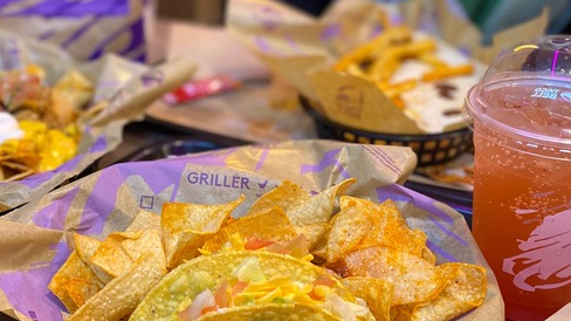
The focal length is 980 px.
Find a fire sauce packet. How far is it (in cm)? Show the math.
Location: (201, 89)
Opposite edges: (162, 98), (240, 81)
Size in the image = √((240 - 162)² + (98 - 81)²) = 80 px
Physical size ≈ 7.4 cm
Depth = focal length · physical size / size in the image = 980 · 7.4 / 80 = 90.7 cm
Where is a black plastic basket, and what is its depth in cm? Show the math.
Location: (415, 142)
Opposite edges: (301, 106), (472, 151)
Size in the image = √((472 - 301)² + (151 - 106)²) = 177 px
Physical size ≈ 13.3 cm
Depth = focal length · physical size / size in the image = 980 · 13.3 / 177 = 73.6 cm
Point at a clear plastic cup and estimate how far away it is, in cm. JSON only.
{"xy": [551, 164], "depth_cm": 54.5}
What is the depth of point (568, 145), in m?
0.536
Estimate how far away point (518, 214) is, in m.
0.563
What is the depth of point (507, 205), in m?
0.567
